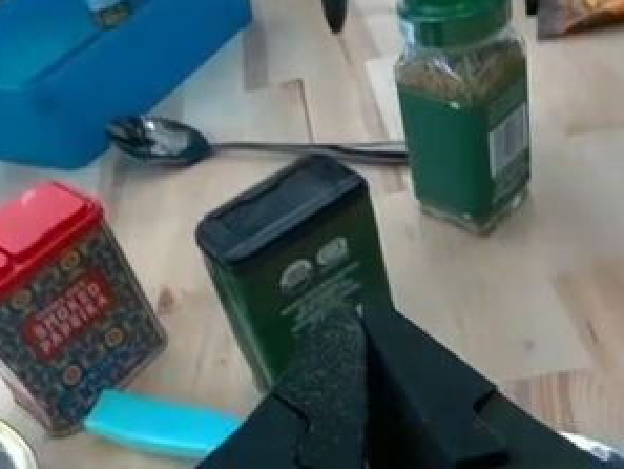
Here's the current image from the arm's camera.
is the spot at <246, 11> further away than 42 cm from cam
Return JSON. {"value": true}
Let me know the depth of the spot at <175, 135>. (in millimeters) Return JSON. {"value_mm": 428}
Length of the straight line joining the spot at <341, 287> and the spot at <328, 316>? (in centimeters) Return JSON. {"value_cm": 1.1}
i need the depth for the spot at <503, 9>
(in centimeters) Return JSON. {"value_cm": 26.1}
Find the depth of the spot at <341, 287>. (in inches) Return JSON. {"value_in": 9.6}
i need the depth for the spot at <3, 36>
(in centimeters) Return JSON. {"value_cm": 56.2}
